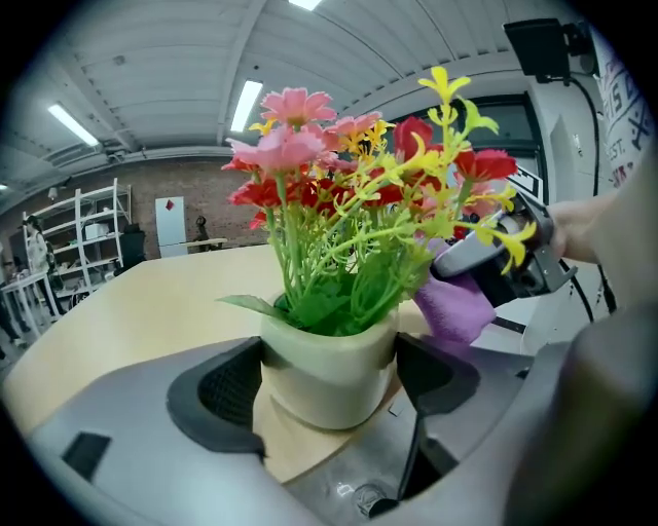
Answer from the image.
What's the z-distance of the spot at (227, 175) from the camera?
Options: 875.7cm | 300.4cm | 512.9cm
300.4cm
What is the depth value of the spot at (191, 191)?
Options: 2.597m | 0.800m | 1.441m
2.597m
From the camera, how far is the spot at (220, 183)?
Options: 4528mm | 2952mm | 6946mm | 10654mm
2952mm
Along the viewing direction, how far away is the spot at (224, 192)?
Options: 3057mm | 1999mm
3057mm
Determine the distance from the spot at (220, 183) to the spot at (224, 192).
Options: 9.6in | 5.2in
9.6in
